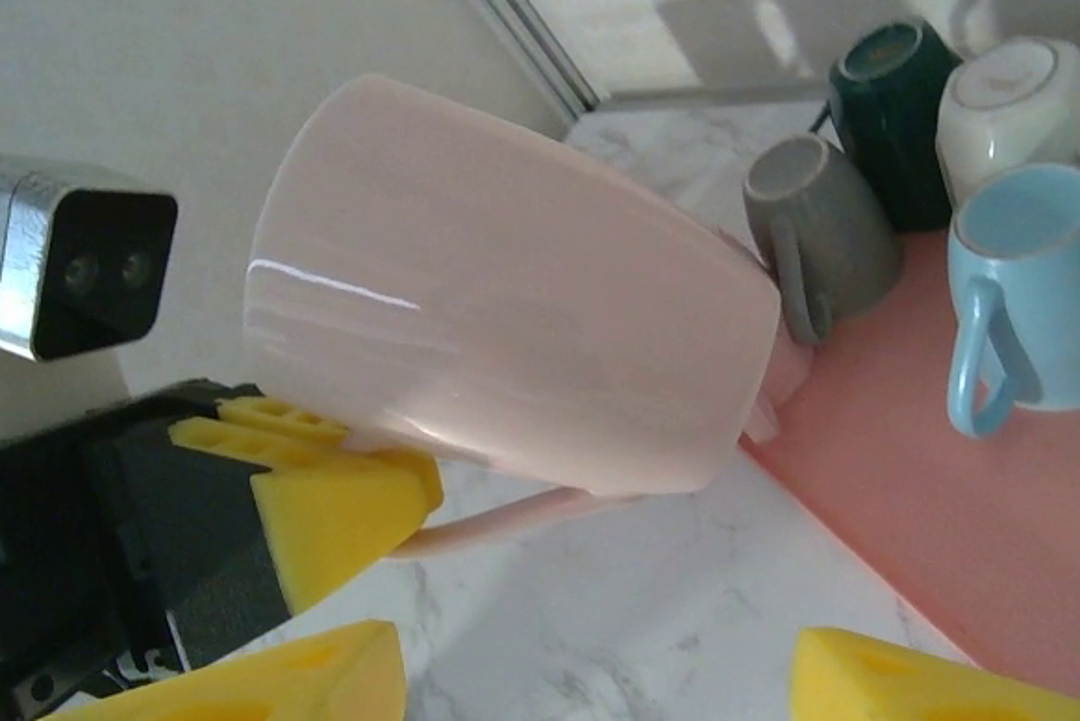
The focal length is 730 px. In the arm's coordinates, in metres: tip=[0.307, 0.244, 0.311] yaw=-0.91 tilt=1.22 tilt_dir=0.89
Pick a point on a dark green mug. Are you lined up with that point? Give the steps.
Dark green mug: pixel (899, 95)
Where the gripper would land if lowered vertically: below the image
Gap right in the image ≈ 0.086 m
Gap up in the image ≈ 0.351 m
Image right, in the arm's axes = (cos(yaw), sin(yaw)) = (cos(-0.91), sin(-0.91)) = (0.614, -0.790)
Image up, in the arm's axes = (-sin(yaw), cos(yaw)) = (0.790, 0.614)
Move = gap right × image right + gap up × image up = 0.086 × (0.614, -0.790) + 0.351 × (0.790, 0.614) = (0.330, 0.148) m
New position = tip + move = (0.307, 0.244) + (0.330, 0.148) = (0.637, 0.392) m
Length of the move = √(0.330² + 0.148²) = 0.362 m
Lined up (within 0.02 m)? 0.362 ≥ 0.02, so no
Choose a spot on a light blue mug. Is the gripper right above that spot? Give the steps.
Light blue mug: pixel (1038, 290)
Where the gripper would land if lowered vertically: below the image
Gap right in the image ≈ 0.098 m
Gap up in the image ≈ 0.201 m
Image right, in the arm's axes = (cos(yaw), sin(yaw)) = (cos(-0.91), sin(-0.91)) = (0.614, -0.790)
Image up, in the arm's axes = (-sin(yaw), cos(yaw)) = (0.790, 0.614)
Move = gap right × image right + gap up × image up = 0.098 × (0.614, -0.790) + 0.201 × (0.790, 0.614) = (0.219, 0.046) m
New position = tip + move = (0.307, 0.244) + (0.219, 0.046) = (0.526, 0.290) m
Length of the move = √(0.219² + 0.046²) = 0.224 m
Lined up (within 0.02 m)? 0.224 ≥ 0.02, so no
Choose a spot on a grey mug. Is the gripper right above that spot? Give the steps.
Grey mug: pixel (816, 227)
Where the gripper would land if lowered vertically: below the image
Gap right in the image ≈ 0.019 m
Gap up in the image ≈ 0.308 m
Image right, in the arm's axes = (cos(yaw), sin(yaw)) = (cos(-0.91), sin(-0.91)) = (0.614, -0.790)
Image up, in the arm's axes = (-sin(yaw), cos(yaw)) = (0.790, 0.614)
Move = gap right × image right + gap up × image up = 0.019 × (0.614, -0.790) + 0.308 × (0.790, 0.614) = (0.255, 0.174) m
New position = tip + move = (0.307, 0.244) + (0.255, 0.174) = (0.562, 0.418) m
Length of the move = √(0.255² + 0.174²) = 0.309 m
Lined up (within 0.02 m)? 0.309 ≥ 0.02, so no
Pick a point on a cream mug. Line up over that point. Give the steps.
Cream mug: pixel (1029, 113)
Where the gripper would land if lowered vertically: below the image
Gap right in the image ≈ 0.128 m
Gap up in the image ≈ 0.284 m
Image right, in the arm's axes = (cos(yaw), sin(yaw)) = (cos(-0.91), sin(-0.91)) = (0.614, -0.790)
Image up, in the arm's axes = (-sin(yaw), cos(yaw)) = (0.790, 0.614)
Move = gap right × image right + gap up × image up = 0.128 × (0.614, -0.790) + 0.284 × (0.790, 0.614) = (0.303, 0.073) m
New position = tip + move = (0.307, 0.244) + (0.303, 0.073) = (0.610, 0.317) m
Length of the move = √(0.303² + 0.073²) = 0.312 m
Already lined up (within 0.02 m)? 0.312 ≥ 0.02, so no
